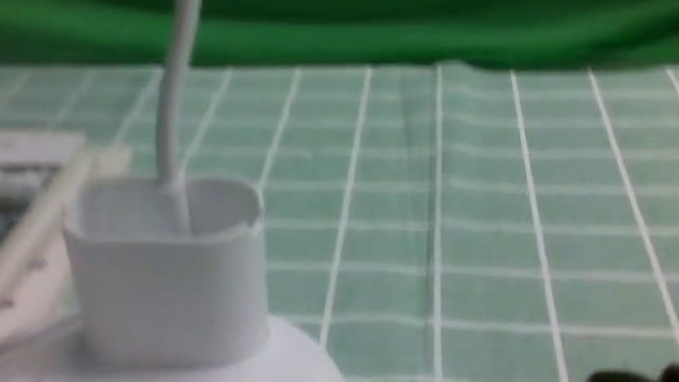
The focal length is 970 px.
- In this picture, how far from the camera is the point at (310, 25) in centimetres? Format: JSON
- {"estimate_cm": 67.5}
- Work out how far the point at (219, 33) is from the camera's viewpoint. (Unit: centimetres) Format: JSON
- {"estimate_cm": 67.2}
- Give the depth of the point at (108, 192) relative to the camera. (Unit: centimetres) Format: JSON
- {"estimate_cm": 35.5}
